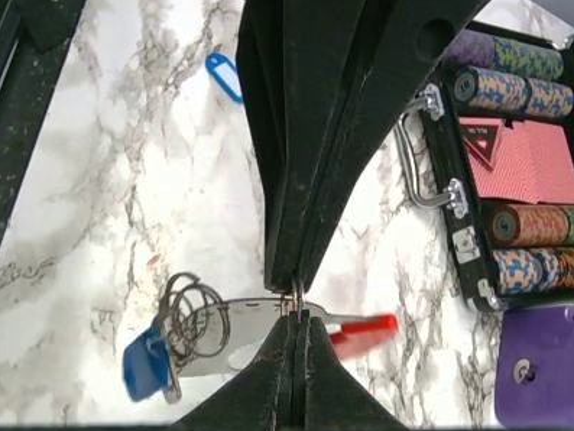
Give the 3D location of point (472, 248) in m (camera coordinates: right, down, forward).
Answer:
(0.159, 0.028, 0.477)

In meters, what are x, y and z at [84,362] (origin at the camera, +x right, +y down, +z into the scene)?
(-0.123, 0.090, 0.348)

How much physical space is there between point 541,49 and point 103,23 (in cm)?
44.6

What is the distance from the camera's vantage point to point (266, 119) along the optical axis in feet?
0.564

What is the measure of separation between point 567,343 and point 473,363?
0.080 metres

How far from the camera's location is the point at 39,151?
0.383 metres

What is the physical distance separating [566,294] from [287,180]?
0.458m

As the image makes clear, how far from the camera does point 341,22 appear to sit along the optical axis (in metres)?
0.121

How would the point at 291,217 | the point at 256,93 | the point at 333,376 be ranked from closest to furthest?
1. the point at 333,376
2. the point at 291,217
3. the point at 256,93

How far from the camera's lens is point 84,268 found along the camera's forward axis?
36.9cm

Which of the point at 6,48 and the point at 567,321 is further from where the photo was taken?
the point at 567,321

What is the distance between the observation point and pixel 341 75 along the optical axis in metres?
0.132

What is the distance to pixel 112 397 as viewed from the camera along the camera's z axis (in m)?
0.347

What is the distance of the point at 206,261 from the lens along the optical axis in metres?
0.406

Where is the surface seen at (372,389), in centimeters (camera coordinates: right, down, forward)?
(6.6, 13.4, 42.5)

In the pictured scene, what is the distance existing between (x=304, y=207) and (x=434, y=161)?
0.404 metres

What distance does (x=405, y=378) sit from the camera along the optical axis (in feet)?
1.449

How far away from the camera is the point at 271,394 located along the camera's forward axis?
0.302 feet

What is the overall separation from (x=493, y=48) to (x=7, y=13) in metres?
0.430

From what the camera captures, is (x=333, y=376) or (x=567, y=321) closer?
(x=333, y=376)

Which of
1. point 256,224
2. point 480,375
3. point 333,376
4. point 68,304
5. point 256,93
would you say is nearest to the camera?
point 333,376

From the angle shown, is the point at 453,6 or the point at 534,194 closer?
the point at 453,6

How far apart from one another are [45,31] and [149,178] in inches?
5.12
